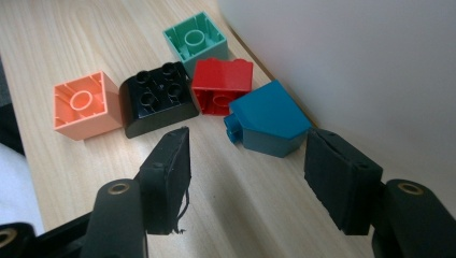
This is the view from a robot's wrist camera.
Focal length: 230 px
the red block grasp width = 31mm.
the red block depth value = 122mm.
